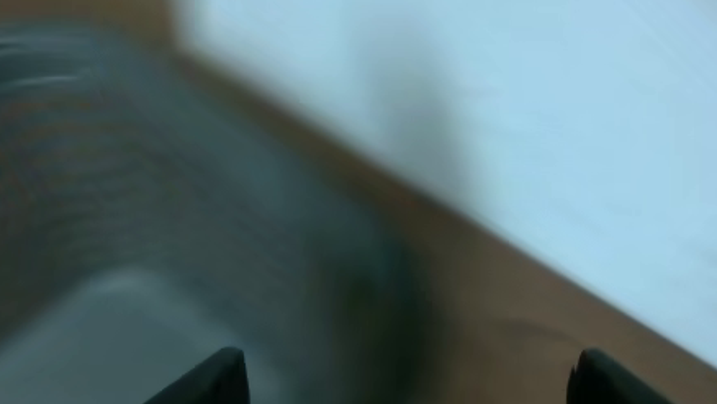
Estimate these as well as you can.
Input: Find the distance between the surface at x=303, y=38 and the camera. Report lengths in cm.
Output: 58.9 cm
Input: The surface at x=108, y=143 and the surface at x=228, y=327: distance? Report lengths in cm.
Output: 19.1 cm
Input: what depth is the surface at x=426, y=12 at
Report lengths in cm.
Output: 47.5 cm
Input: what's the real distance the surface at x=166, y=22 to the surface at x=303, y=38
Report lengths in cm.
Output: 22.5 cm
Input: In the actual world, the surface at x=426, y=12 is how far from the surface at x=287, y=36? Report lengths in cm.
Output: 18.9 cm
